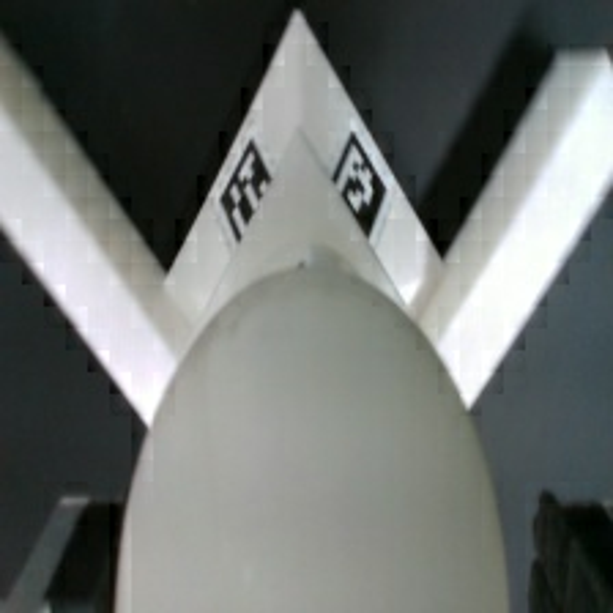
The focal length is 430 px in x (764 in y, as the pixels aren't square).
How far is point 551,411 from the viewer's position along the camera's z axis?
205mm

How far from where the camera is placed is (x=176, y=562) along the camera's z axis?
5.9 cm

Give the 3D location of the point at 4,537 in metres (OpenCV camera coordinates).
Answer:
(-0.151, 0.065, 0.212)

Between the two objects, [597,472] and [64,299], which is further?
[597,472]

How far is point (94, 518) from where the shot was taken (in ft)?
0.25

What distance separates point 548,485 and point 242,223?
0.16 meters

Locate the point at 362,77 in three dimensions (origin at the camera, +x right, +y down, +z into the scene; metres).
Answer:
(0.021, -0.052, 0.179)

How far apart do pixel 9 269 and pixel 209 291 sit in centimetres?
9.2

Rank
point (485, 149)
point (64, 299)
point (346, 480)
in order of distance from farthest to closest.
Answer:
point (485, 149) > point (64, 299) > point (346, 480)

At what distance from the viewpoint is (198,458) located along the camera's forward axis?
0.200ft

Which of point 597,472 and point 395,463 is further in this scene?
point 597,472

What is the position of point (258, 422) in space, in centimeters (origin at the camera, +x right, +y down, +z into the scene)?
(-0.7, 1.0, 6.1)

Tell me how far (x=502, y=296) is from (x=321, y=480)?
0.12 metres

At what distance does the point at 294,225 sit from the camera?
125mm

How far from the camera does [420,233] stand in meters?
0.18

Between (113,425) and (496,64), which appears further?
(113,425)

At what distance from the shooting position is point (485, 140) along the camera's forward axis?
184 mm

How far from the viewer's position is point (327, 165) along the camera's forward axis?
0.541ft

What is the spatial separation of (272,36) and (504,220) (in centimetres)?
10.0

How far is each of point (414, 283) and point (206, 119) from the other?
0.312 feet

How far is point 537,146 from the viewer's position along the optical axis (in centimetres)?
16.6

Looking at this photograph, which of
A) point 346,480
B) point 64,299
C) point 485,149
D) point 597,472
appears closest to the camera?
point 346,480

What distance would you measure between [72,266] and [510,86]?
178 mm
